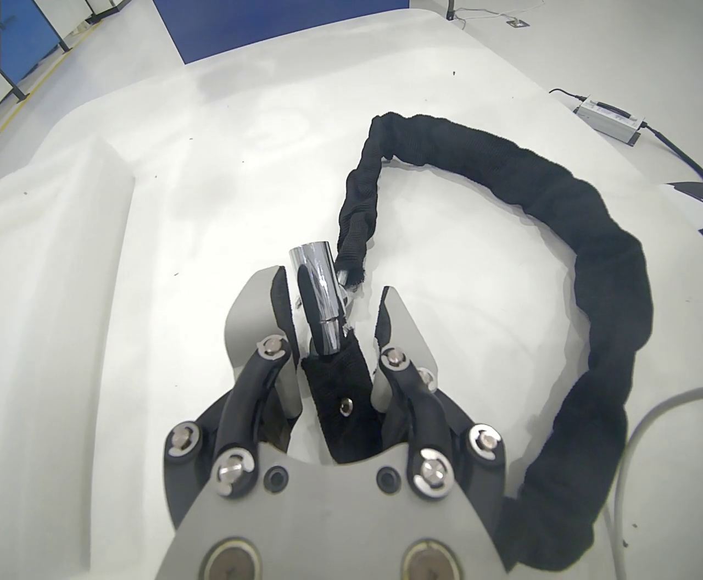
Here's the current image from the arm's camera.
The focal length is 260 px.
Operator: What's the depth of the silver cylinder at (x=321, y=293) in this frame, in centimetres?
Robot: Roughly 11.1 cm from the viewpoint.
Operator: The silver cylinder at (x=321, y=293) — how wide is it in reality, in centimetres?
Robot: Looks like 1.8 cm.
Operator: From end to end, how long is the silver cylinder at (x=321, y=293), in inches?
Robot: close to 1.8 in
